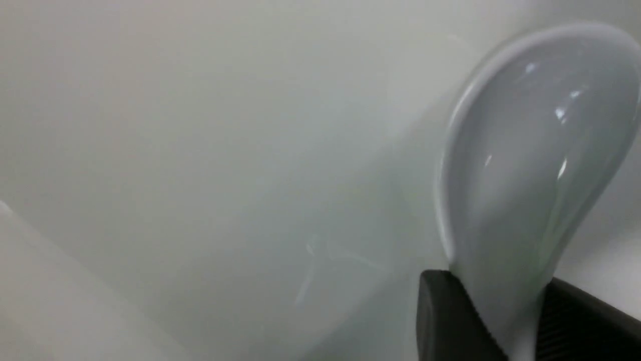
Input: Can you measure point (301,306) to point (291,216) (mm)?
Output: 28 mm
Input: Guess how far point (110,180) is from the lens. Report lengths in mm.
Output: 124 mm
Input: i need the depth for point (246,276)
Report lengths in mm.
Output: 136 mm
